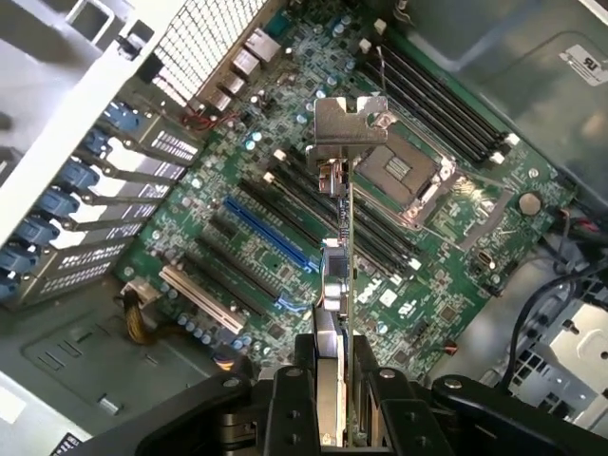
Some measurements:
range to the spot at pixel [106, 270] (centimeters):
32
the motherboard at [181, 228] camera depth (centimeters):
33
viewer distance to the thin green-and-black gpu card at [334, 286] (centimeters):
15
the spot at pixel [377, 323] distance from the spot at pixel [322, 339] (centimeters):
21
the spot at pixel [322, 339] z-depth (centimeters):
14
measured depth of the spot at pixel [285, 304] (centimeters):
32
